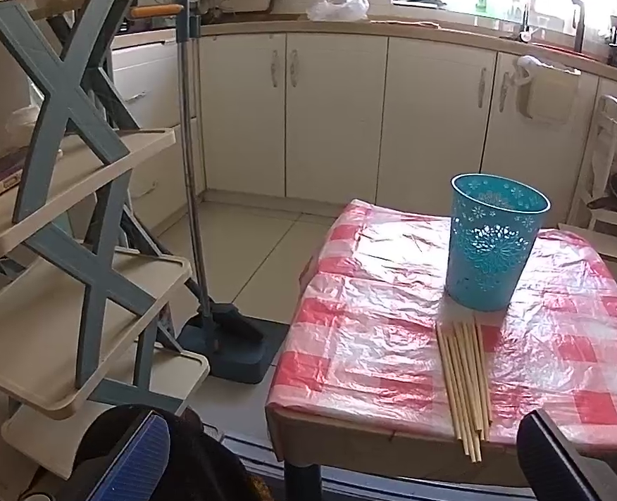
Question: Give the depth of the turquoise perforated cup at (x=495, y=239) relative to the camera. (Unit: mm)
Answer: 504 mm.

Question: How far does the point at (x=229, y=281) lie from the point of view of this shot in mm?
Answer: 1403 mm.

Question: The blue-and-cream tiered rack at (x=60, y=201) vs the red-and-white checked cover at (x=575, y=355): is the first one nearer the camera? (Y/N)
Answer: Y.

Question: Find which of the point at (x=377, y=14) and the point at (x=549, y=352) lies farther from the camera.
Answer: The point at (x=377, y=14).

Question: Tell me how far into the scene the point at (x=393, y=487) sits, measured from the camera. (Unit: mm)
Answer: 745 mm.

